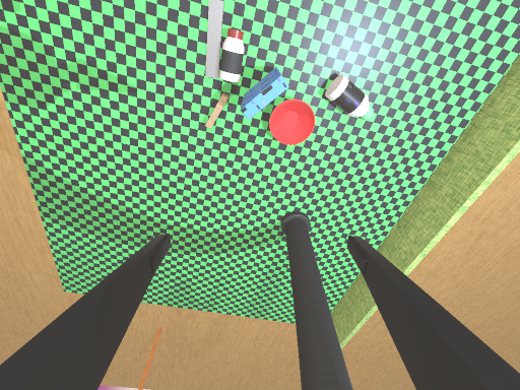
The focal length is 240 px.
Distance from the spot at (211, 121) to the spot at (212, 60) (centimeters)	12.1 cm
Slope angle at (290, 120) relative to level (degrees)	2°
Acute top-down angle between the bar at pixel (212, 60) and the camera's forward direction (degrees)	10°
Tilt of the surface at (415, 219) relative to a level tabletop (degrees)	90°
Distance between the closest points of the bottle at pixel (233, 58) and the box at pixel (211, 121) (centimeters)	3.1 cm
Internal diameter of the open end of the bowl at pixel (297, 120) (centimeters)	9.7 cm
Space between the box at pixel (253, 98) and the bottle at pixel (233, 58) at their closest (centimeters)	2.7 cm
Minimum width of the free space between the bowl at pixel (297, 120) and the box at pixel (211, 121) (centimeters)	9.8 cm
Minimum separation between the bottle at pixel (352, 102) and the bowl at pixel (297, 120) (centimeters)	3.8 cm
